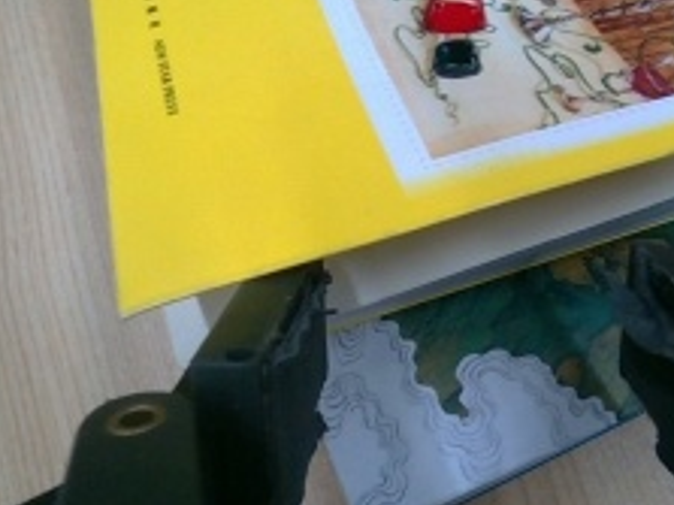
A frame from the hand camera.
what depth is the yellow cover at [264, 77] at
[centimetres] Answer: 12.0
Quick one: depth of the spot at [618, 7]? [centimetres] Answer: 11.9
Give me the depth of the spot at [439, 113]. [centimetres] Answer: 11.2
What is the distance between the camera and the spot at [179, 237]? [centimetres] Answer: 9.0
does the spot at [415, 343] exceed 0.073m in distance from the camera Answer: Yes
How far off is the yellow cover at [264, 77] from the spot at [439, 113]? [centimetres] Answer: 3.2
